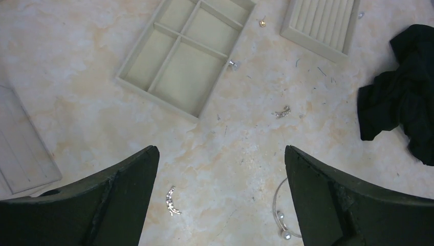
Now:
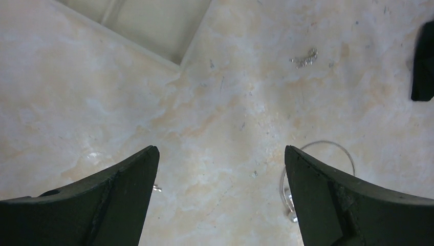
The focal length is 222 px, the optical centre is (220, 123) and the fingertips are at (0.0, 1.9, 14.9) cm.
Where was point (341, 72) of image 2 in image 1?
[308, 121]
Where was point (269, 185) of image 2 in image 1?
[264, 208]
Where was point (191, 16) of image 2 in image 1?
[204, 87]
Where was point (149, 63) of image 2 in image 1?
[175, 117]
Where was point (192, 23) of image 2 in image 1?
[205, 90]
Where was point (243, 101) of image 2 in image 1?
[241, 143]
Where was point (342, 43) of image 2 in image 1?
[306, 102]
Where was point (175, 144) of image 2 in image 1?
[192, 176]
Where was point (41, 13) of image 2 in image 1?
[105, 86]
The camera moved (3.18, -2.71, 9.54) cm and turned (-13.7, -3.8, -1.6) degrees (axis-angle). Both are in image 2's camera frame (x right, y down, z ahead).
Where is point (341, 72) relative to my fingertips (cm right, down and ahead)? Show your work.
Match in image 1: (308, 121)
Lens distortion: small
With the camera's turn undone = (308, 121) rotated by (13.7, 3.8, 1.6) degrees = (329, 69)
Parallax in x = 329 - 341 = -12 px
Pixels from centre = 329 - 220 = 109 px
Depth = (focal length × move right - pixels from centre × move ahead) / parallax = (222 × 3.18 - 109 × 9.54) / (-12) = (705.96 - 1039.86) / (-12) = -333.9 / (-12) = 27.8 cm
Right of the camera ≈ 15.3 cm
Down from the camera ≈ -6.5 cm
Offset = (right, down, depth) - fingertips = (15.3, -6.5, 27.8) - (0.0, 1.9, 14.9) = (15.3, -8.4, 12.9) cm
Is that point where the fingertips would close? no
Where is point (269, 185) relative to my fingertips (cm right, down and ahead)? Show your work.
Match in image 1: (264, 208)
Lens distortion: small
With the camera's turn undone = (264, 208) rotated by (13.7, 3.8, 1.6) degrees = (275, 153)
Parallax in y = 153 - 185 = -32 px
Pixels from centre = 153 - 123 = 30 px
Depth = (focal length × move down - pixels from centre × move ahead) / parallax = (222 × (-2.71) - 30 × 9.54) / (-32) = (-601.62 - 286.2) / (-32) = -887.82 / (-32) = 27.7 cm
Right of the camera = (x - centre x) × depth / focal length = (269 - 220) × 27.7 / 222 = 6.1 cm
Down from the camera = (y - centre y) × depth / focal length = (185 - 123) × 27.7 / 222 = 7.7 cm
Offset = (right, down, depth) - fingertips = (6.1, 7.7, 27.7) - (0.0, 1.9, 14.9) = (6.1, 5.8, 12.8) cm
Is that point where the fingertips would close? no
